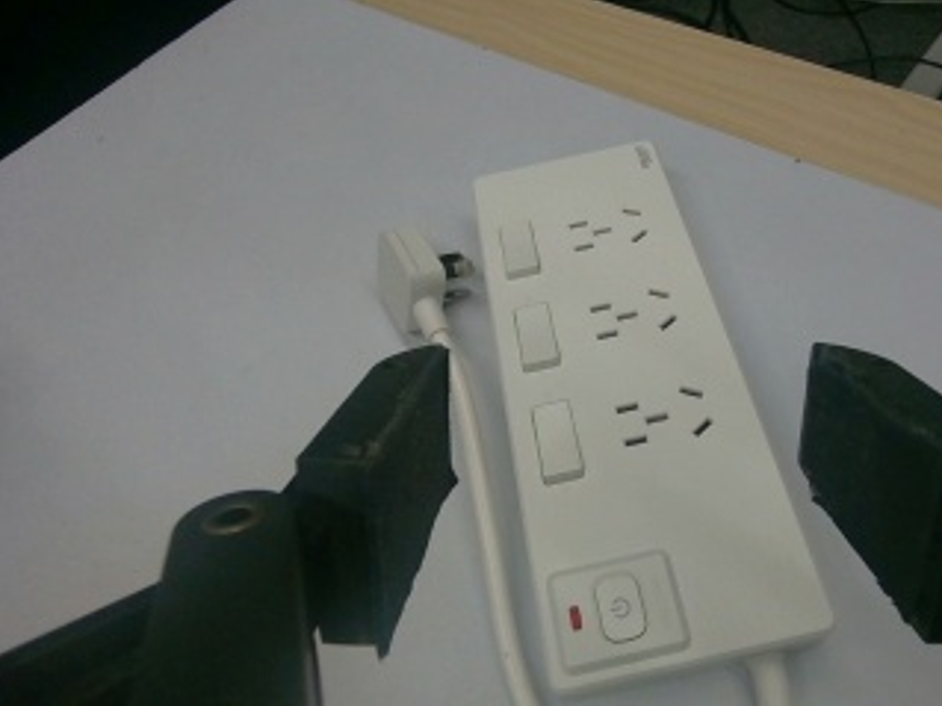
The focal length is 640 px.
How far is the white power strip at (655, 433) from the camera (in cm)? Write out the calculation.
Actual size ≈ 8.4 cm
Edge pixels: (514, 460), (758, 415)
Size in pixels = √((758 − 514)² + (460 − 415)²) = 248 px
Distance = focal length × actual size ÷ size in pixels = 640 × 8.4 ÷ 248 = 21.7 cm
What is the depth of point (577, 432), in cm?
22.2
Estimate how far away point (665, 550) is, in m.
0.198
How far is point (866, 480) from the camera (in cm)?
8.3
